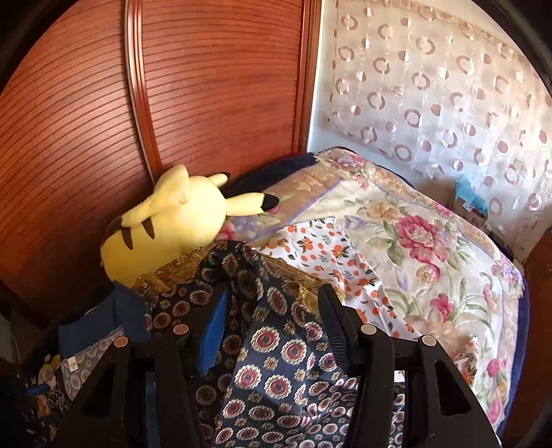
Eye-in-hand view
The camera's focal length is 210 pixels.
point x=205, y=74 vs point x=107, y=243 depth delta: 15.7 centimetres
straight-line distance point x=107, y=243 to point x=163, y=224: 13.9 centimetres
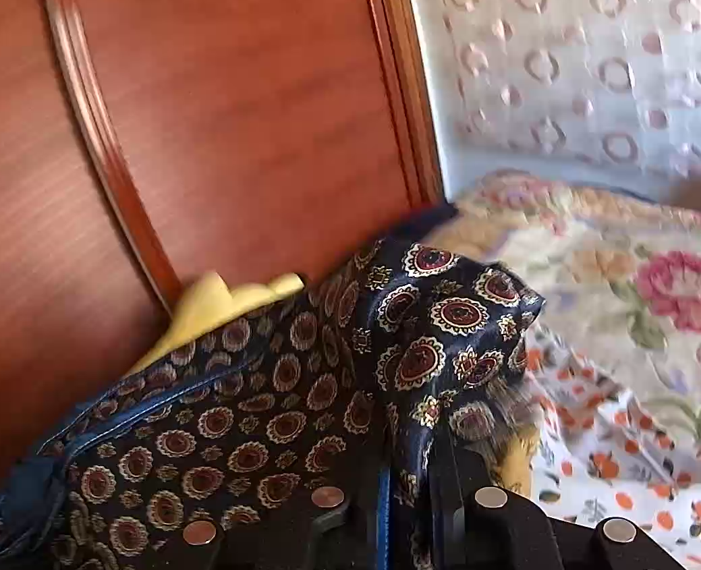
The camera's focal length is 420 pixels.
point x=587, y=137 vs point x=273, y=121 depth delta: 69.4 centimetres
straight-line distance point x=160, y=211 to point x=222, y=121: 18.9 centimetres
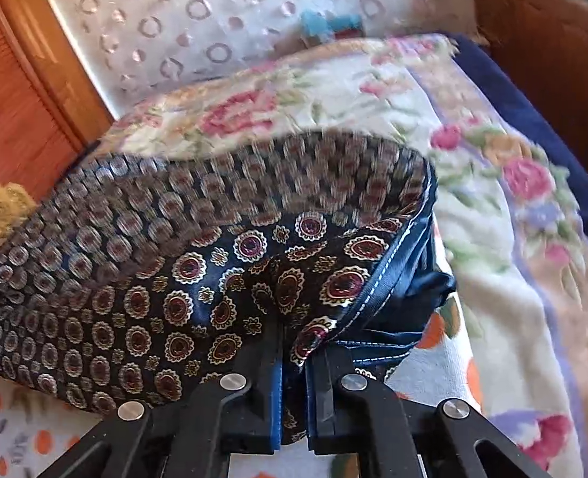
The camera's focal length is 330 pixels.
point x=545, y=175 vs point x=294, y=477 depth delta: 37.0 centimetres
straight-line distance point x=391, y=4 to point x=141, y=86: 160.6 centimetres
